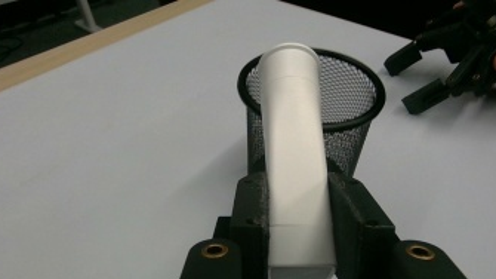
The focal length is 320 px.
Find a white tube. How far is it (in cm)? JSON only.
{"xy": [301, 223], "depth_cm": 10.2}
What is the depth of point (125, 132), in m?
0.313
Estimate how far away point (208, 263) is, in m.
0.067
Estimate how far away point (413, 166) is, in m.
0.290
